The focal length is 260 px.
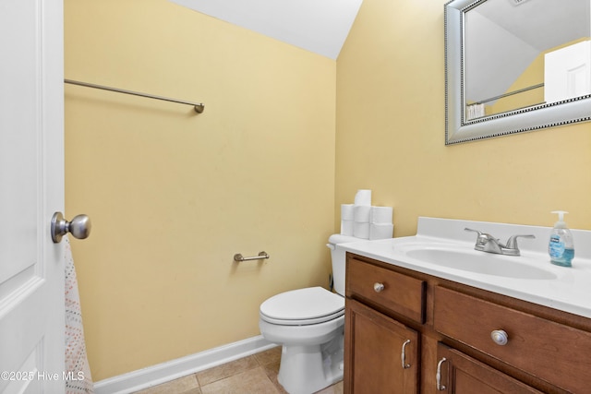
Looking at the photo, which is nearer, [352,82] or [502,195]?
[502,195]

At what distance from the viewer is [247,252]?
5.41ft

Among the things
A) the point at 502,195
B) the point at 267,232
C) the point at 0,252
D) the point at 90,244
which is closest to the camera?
the point at 0,252

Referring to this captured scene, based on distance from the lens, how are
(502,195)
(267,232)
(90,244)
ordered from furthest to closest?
(267,232), (90,244), (502,195)

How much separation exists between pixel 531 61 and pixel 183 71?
1590 millimetres

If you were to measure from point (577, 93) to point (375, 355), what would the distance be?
1128mm

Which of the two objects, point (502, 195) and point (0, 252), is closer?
point (0, 252)

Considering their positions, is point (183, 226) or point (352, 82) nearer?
point (183, 226)

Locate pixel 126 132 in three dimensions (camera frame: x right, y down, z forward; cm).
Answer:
(-85, -32, 132)

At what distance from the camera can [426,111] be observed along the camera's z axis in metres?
1.33

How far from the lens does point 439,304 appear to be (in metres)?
0.75

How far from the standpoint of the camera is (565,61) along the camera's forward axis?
912 mm

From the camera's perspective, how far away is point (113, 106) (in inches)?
50.8

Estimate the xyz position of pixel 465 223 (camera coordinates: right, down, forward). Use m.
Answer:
(0.74, 0.12, 1.14)

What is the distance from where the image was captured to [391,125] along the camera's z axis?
150cm

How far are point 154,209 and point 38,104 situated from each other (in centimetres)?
99

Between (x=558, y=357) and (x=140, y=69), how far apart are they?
1843 millimetres

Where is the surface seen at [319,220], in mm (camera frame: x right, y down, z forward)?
(174, 171, 1938)

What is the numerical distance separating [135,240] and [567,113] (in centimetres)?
187

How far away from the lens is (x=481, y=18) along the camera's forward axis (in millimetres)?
1130

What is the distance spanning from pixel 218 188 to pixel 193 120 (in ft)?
1.34

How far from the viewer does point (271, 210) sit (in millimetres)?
1737

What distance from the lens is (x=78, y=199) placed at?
1.22 m
